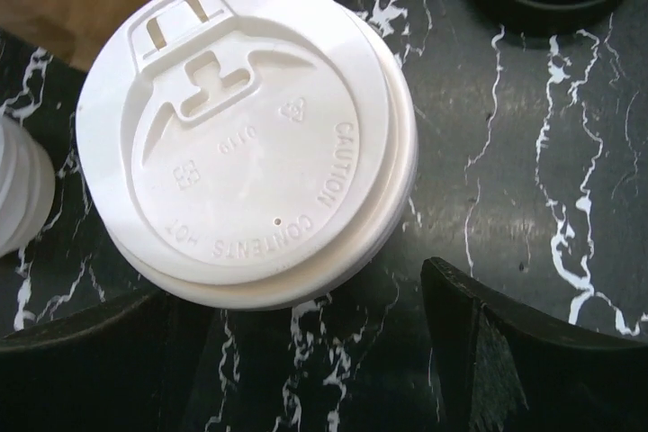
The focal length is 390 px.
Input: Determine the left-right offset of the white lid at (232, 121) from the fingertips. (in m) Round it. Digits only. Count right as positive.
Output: -0.02
